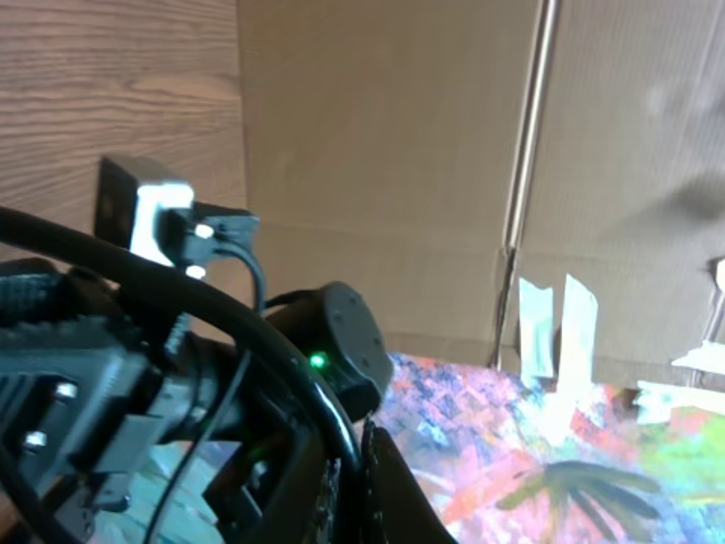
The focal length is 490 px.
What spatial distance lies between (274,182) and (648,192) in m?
0.560

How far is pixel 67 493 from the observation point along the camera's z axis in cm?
46.7

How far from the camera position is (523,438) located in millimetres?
913

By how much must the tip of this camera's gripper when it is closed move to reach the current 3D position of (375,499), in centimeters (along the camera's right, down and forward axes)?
(0.4, -0.4, -3.1)

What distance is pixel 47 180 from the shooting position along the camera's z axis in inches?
16.92

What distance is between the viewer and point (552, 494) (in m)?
0.938

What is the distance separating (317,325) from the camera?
24.8 cm

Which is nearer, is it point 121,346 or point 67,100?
point 121,346

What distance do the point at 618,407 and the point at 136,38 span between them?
88.8 cm

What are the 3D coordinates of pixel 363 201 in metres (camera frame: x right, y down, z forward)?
(0.001, -0.112, 0.785)

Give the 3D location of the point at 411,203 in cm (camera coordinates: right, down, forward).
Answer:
(7.7, -10.7, 76.9)

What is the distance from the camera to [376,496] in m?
0.065

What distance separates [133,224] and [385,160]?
59.0 centimetres

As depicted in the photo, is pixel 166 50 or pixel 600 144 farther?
pixel 600 144

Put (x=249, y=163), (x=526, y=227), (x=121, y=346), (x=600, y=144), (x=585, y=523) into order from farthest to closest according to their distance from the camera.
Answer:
(x=585, y=523)
(x=249, y=163)
(x=526, y=227)
(x=600, y=144)
(x=121, y=346)

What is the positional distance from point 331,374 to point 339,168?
560 mm

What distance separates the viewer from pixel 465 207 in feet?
2.476

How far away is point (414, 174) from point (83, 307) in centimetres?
60.3

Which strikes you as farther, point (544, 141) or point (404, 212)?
point (404, 212)

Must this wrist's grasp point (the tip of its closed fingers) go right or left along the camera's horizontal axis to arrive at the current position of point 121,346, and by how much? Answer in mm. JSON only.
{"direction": "left", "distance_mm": 90}

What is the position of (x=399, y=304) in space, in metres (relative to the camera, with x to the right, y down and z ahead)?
(0.063, 0.056, 0.846)

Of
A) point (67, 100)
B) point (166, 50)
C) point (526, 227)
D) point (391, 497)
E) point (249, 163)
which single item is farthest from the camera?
point (249, 163)

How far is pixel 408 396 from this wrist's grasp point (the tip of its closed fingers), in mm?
877

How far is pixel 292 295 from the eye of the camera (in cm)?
26.7

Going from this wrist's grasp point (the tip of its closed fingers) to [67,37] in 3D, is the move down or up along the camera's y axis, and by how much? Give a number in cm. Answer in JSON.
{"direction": "up", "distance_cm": 24.3}

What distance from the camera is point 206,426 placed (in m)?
0.238

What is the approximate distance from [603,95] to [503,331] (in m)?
0.385
